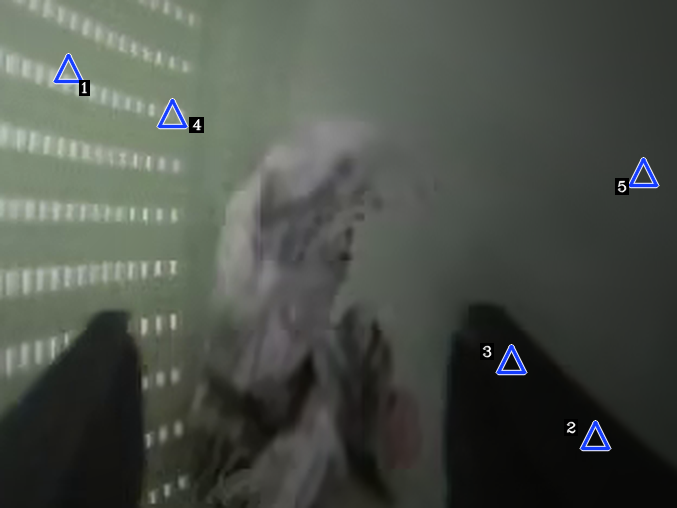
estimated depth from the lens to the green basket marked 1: 17.5 centimeters.
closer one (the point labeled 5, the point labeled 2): The point labeled 2.
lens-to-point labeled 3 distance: 10.5 centimeters.
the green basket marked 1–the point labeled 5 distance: 11.6 centimeters.
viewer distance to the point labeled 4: 21.4 centimeters.
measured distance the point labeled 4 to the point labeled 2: 14.0 centimeters.
